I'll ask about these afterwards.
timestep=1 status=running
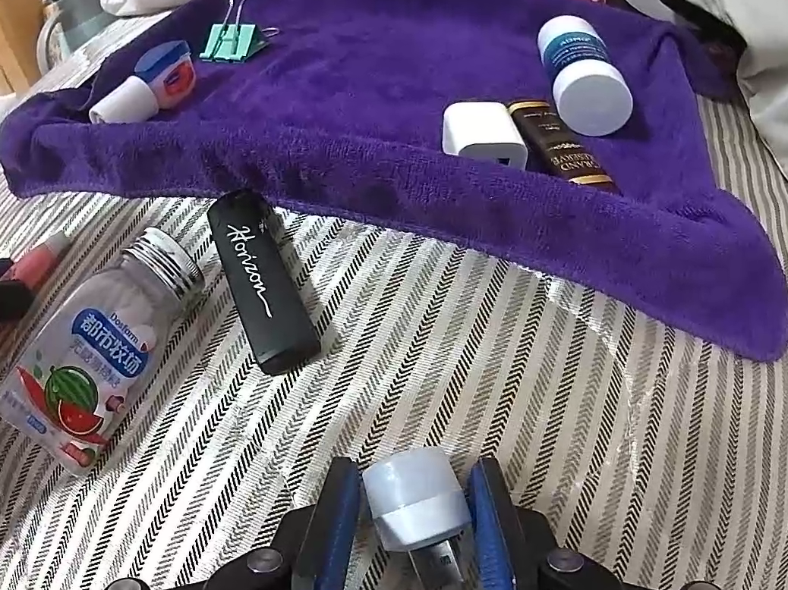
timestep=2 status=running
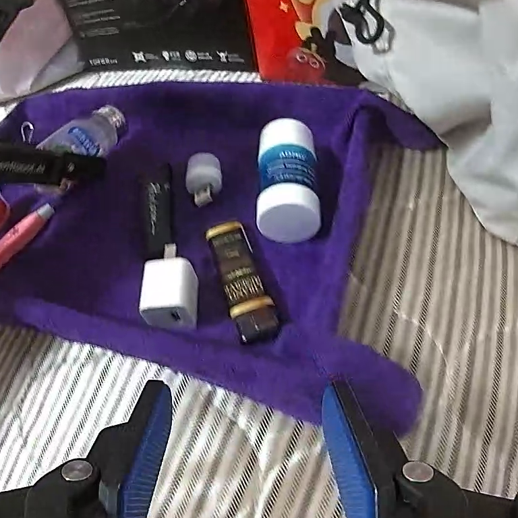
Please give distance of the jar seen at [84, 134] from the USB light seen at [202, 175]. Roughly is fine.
4 in
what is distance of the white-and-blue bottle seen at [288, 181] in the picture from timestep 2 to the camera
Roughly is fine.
9 in
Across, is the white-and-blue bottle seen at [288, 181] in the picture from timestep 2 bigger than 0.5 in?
yes
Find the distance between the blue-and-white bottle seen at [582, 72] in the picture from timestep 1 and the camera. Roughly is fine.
7 in
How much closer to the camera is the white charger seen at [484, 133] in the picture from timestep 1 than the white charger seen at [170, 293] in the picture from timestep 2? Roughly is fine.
2 in
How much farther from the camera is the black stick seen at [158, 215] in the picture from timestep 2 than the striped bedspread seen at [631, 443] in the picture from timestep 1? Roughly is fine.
5 in
